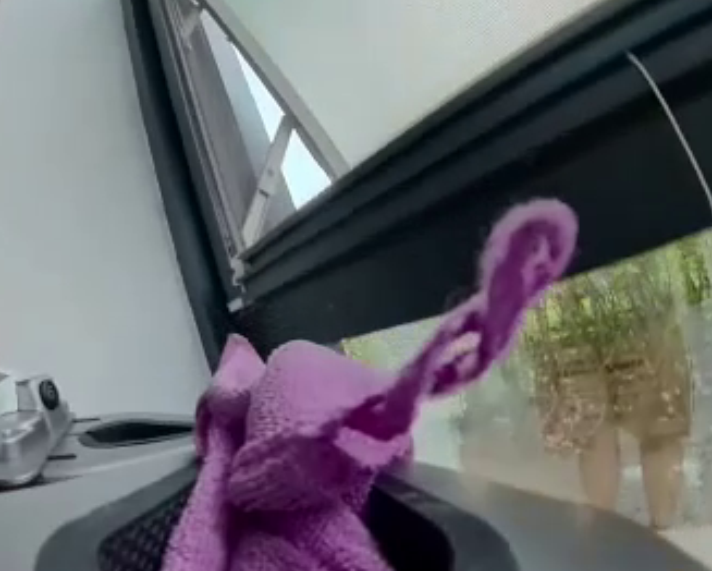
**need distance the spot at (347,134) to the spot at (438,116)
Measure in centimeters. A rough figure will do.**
22 cm

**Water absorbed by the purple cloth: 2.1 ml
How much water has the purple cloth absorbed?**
2.1 ml

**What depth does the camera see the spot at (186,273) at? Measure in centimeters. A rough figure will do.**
38 cm

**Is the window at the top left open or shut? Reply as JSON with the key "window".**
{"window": "open"}

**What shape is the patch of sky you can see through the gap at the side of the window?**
Roughly triangular.

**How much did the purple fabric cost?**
Can't tell from the photo.

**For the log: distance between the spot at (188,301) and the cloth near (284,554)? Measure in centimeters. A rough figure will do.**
38 cm

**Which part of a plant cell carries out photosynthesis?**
The chloroplast.

